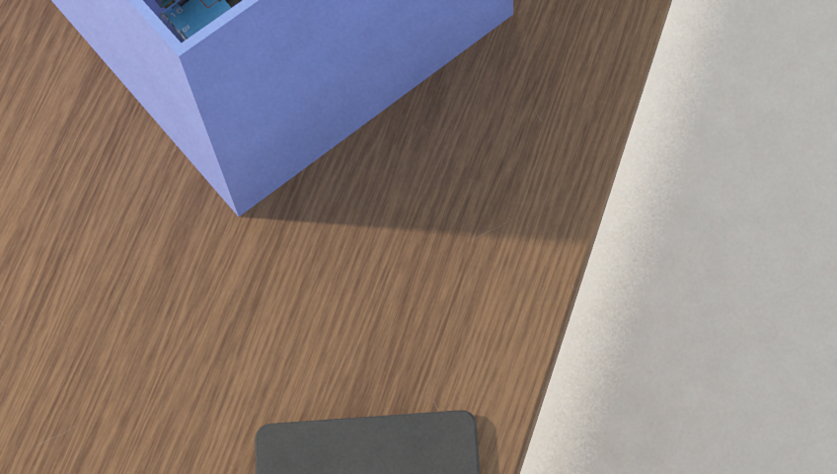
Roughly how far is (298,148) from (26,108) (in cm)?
22.1

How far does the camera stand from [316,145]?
1.121 meters

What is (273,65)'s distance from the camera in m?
1.001

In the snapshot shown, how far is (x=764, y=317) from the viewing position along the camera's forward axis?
1977 mm

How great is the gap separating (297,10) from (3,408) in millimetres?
347

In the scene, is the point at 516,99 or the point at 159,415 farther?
the point at 516,99

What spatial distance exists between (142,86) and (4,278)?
0.169m

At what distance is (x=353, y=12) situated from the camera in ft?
3.345

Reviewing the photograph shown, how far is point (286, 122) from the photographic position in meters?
1.067

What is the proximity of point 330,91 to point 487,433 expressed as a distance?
0.257 metres

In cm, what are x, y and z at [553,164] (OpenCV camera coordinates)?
(9.7, -5.2, 112.4)

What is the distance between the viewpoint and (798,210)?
80.17 inches

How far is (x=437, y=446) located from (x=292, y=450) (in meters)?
0.097

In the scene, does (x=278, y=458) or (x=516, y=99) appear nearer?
(x=278, y=458)

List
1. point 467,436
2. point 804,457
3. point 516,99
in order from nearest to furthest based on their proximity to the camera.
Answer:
1. point 467,436
2. point 516,99
3. point 804,457

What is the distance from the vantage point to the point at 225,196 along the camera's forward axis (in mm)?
1110

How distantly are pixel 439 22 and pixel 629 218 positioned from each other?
3.216 ft

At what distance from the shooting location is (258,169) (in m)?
1.088

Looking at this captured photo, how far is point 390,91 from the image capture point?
1.136 metres

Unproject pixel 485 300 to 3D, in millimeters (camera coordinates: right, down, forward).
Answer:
(46, 44, 1082)

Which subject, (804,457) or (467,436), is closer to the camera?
(467,436)

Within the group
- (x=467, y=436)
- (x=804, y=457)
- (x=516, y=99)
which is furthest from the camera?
(x=804, y=457)

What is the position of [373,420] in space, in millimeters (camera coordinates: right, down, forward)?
(-30, 122, 1042)
